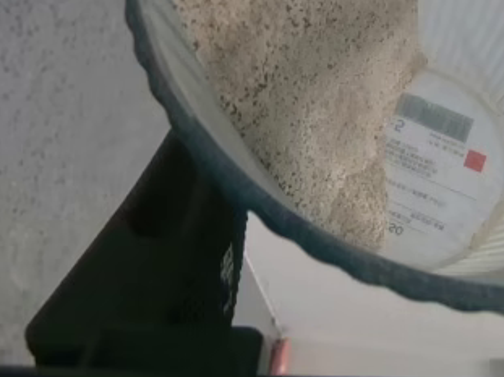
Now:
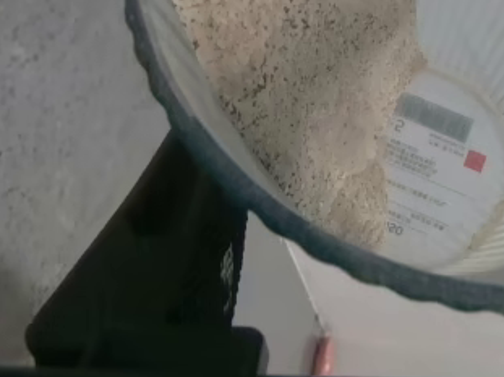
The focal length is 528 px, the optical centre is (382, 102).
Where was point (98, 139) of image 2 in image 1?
[53, 191]
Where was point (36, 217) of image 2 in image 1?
out of view
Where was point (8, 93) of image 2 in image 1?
out of view
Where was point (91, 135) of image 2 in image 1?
[47, 187]
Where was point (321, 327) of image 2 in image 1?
[278, 329]
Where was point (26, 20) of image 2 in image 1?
out of view
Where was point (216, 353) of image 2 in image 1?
on the gripper
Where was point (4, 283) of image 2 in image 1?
out of view
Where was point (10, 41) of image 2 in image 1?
out of view
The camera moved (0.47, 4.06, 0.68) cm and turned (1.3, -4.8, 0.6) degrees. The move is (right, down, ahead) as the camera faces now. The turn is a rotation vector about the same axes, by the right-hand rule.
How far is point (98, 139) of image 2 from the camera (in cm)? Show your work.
Same point in image 1: (53, 191)
Lens distortion: small
Without the rotation = (53, 191) rotated by (-1.3, 4.8, -0.6) degrees = (111, 202)
Parallax in y = 202 - 139 = 63 px
Pixels from centre = 202 - 102 = 100 px
Depth = (focal length × move down - pixels from centre × move ahead) / parallax = (528 × 4.06 - 100 × 0.68) / 63 = (2143.68 - 68) / 63 = 2075.68 / 63 = 32.9 cm
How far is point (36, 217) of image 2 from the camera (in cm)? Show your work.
Same point in image 1: out of view, so can't triangulate
Depth by eye ≈ 28.2 cm
